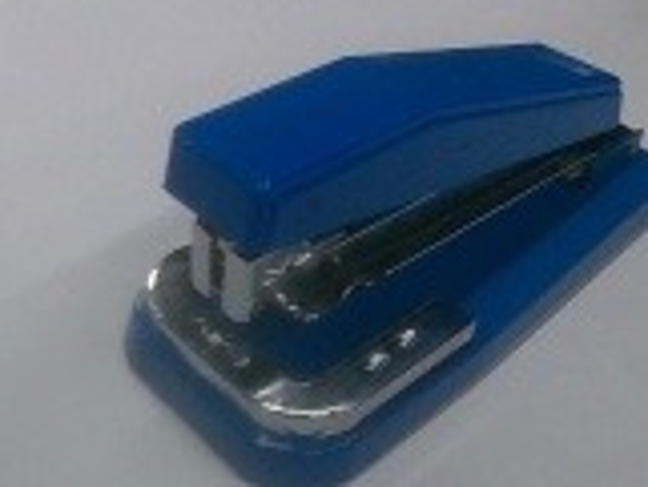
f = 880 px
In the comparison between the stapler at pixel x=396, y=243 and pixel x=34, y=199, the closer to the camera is the stapler at pixel x=396, y=243.
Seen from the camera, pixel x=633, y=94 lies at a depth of 27.0 centimeters.
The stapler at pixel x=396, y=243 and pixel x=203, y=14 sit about 14.9 centimeters from each other.
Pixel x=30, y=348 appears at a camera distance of 17.5 centimeters.
